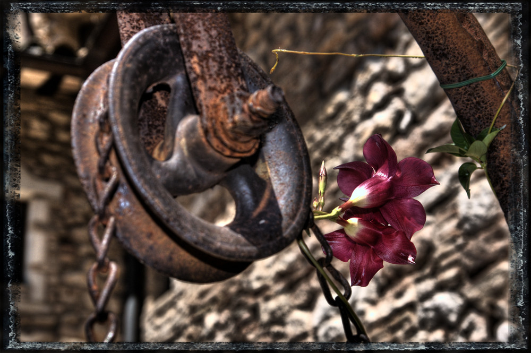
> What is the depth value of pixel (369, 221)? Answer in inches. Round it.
Pixel (369, 221) sits about 27 in away.
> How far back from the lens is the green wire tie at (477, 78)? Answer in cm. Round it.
About 67 cm.
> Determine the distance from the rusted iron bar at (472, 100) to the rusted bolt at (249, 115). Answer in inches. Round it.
My estimate is 9 in.
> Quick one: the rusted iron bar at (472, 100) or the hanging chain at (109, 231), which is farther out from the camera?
I think the rusted iron bar.
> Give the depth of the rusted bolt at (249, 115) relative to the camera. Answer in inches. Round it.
Somewhere near 21 in.
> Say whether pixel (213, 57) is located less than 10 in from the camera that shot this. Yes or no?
No.
